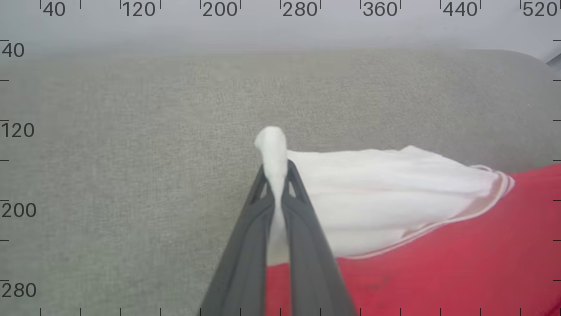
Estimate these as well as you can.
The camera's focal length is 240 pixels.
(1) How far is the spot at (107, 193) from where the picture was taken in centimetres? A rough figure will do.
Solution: 21 cm
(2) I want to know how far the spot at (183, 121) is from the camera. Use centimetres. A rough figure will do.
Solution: 25 cm
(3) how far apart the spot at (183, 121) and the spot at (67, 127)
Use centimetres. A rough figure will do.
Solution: 11 cm
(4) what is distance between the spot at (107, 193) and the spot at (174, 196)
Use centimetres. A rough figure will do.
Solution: 6 cm
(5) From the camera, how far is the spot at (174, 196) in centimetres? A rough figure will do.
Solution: 21 cm
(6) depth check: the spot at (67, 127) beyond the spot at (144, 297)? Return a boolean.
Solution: true
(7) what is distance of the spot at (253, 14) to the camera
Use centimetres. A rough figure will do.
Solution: 40 cm
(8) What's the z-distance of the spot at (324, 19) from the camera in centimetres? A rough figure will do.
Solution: 43 cm
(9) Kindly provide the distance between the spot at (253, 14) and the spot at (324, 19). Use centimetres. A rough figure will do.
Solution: 13 cm
